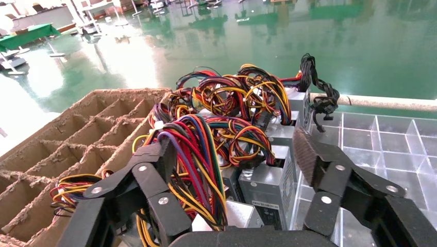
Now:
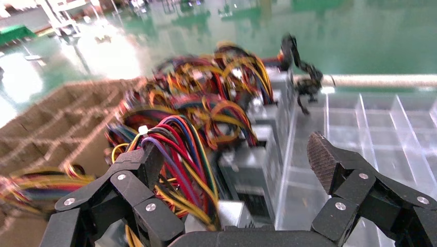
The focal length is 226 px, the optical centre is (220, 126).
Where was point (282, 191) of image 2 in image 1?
[295, 207]
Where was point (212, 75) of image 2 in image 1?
[233, 92]
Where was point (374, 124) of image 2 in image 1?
[388, 147]
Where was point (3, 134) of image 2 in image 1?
[40, 134]
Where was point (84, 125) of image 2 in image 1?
[113, 131]
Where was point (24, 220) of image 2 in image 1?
[66, 218]
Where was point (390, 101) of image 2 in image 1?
[406, 124]
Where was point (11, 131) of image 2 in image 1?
[47, 133]
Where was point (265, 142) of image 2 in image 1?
[282, 160]
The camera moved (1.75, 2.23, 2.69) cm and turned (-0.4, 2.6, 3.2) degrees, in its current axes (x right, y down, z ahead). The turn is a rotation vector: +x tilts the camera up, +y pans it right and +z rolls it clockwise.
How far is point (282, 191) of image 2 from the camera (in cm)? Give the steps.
Match in image 1: (295, 207)
Lens distortion: small
With the camera's turn undone = (295, 207) rotated by (0.4, -2.6, -3.2) degrees = (288, 200)
Shift in y = 200 - 191 = 9 px, too small to triangulate
Depth ~ 38.2 cm
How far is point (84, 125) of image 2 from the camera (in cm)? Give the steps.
Match in image 1: (113, 131)
Lens distortion: small
With the camera's turn undone = (113, 131) rotated by (0.4, -2.6, -3.2) degrees = (101, 136)
Shift in x = 101 - 84 = 17 px
Pixels from centre = 101 - 220 = -119 px
Depth = (focal length * move right - pixels from centre * move ahead) / shift = (226 * 1.75 - (-119) * 2.69) / 17 = (395.5 - (-320.11)) / 17 = 715.61 / 17 = 42.1 cm
